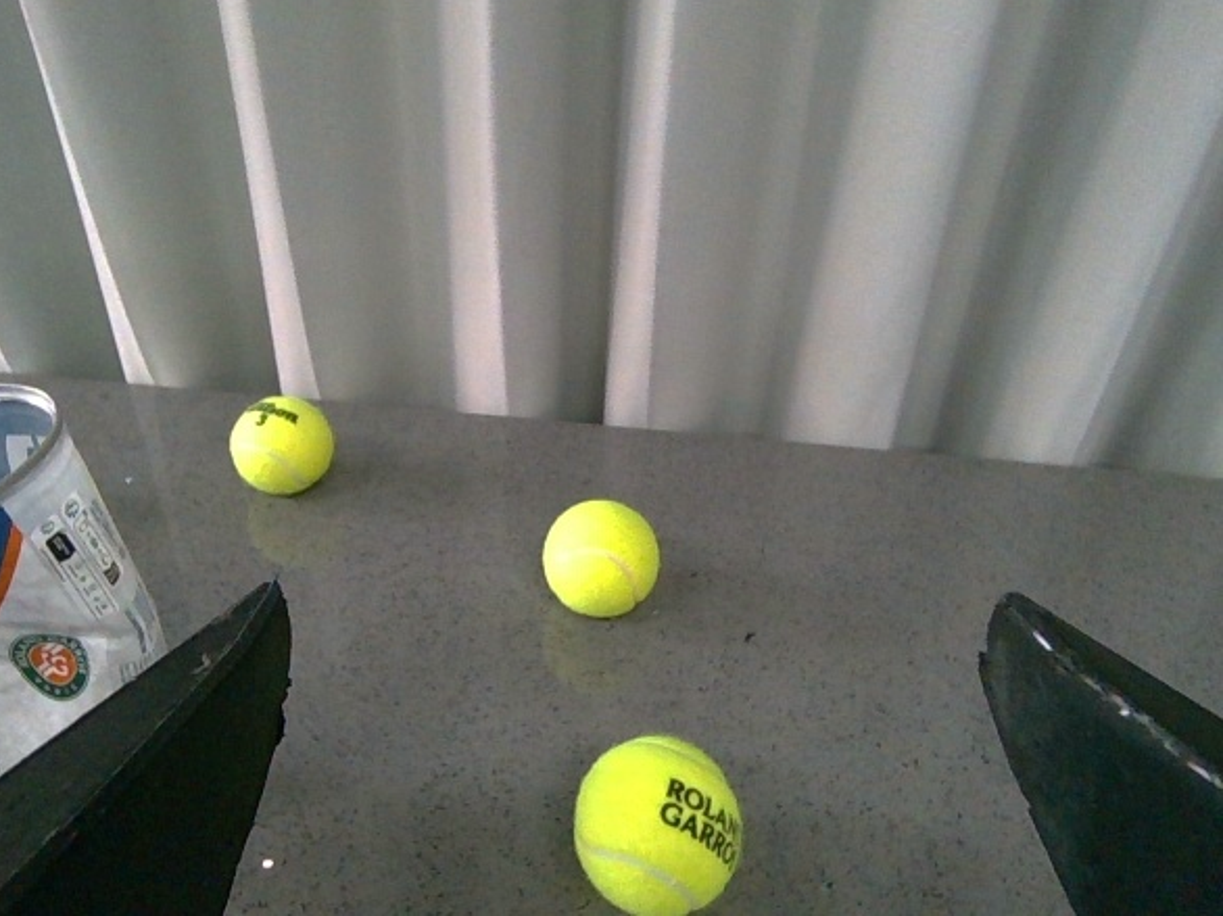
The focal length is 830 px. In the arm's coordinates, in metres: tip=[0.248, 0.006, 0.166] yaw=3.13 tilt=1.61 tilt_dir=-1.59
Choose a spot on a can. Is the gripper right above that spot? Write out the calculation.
Can: pixel (24, 618)
Where the gripper would land: below the image
Error right in the image ≈ -0.186 m
Error up in the image ≈ 0.132 m
Image right, in the arm's axes = (cos(yaw), sin(yaw)) = (cos(3.13), sin(3.13)) = (-1.000, 0.012)
Image up, in the arm's axes = (-sin(yaw), cos(yaw)) = (-0.012, -1.000)
Move = error right · image right + error up · image up = -0.186 · (-1.000, 0.012) + 0.132 · (-0.012, -1.000) = (0.184, -0.134) m
Target = tip + move = (0.248, 0.006) + (0.184, -0.134) = (0.432, -0.128) m
Distance to move = √(0.184² + (-0.134)²) = 0.228 m
Lined up (within 0.02 m)? 0.228 ≥ 0.02, so no
